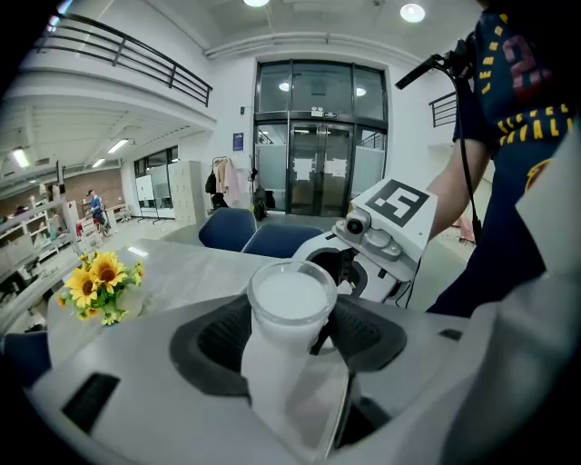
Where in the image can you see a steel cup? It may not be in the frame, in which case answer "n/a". n/a
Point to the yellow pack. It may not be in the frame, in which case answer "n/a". n/a
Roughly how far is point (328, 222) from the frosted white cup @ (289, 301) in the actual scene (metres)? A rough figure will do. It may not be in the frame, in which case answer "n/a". approximately 3.4 metres
